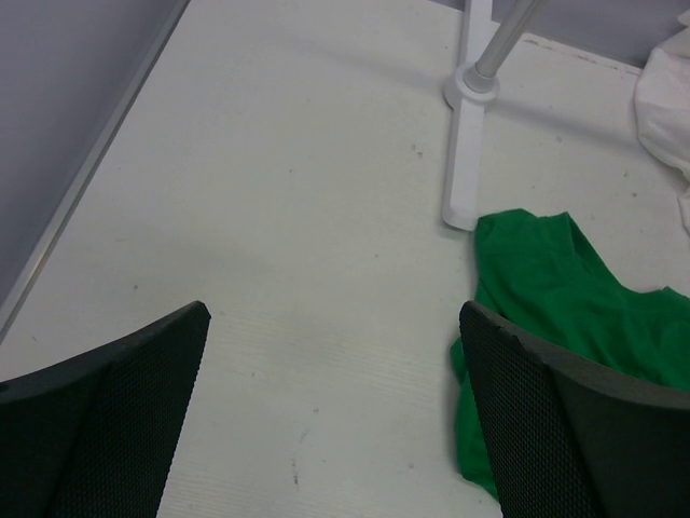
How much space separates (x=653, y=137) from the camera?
0.509 meters

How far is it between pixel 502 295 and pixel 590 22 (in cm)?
43.6

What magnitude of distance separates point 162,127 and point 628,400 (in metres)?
0.463

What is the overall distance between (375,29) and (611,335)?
435 millimetres

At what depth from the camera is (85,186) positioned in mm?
398

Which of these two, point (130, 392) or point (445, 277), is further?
point (445, 277)

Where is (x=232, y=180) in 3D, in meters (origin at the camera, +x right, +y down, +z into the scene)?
(-0.119, -0.081, 0.420)

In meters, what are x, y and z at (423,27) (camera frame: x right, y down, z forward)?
(0.091, -0.300, 0.534)

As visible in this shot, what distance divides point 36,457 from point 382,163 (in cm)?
41.6

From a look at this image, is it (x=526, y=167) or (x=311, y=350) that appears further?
(x=526, y=167)

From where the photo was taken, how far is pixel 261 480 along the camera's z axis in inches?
13.11

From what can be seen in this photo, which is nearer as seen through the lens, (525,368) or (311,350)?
(525,368)

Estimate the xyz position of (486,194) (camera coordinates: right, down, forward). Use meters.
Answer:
(0.148, -0.074, 0.460)

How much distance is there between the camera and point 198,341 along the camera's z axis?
141 millimetres

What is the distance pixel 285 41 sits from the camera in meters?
0.491

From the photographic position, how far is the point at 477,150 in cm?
45.5

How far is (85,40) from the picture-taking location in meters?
0.404

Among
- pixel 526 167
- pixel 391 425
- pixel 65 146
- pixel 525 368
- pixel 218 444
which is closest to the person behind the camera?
pixel 525 368

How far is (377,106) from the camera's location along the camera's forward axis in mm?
479

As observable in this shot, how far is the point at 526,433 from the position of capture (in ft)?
0.311

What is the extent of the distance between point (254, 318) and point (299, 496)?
15.0cm

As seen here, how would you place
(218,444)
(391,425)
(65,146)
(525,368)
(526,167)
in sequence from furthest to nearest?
(526,167) > (65,146) > (391,425) > (218,444) > (525,368)

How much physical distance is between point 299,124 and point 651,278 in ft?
1.377
